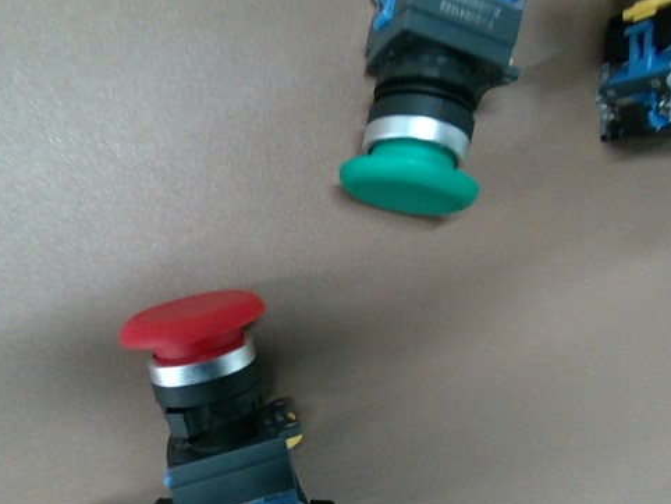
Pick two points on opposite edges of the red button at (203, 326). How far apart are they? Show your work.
True size: about 3.5 cm
Edges: (126, 346), (263, 312)
Size in the image = sqrt((263 - 126)^2 + (346 - 312)^2) = 141 px
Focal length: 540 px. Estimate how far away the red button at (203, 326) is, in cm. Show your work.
Distance = focal length * true size / size in the image = 540 * 3.5 / 141 = 13.4 cm
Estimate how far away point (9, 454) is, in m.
0.15
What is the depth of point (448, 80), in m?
0.14
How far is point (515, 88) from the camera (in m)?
0.17
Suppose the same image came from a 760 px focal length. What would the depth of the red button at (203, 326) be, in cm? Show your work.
Distance = focal length * true size / size in the image = 760 * 3.5 / 141 = 18.9 cm
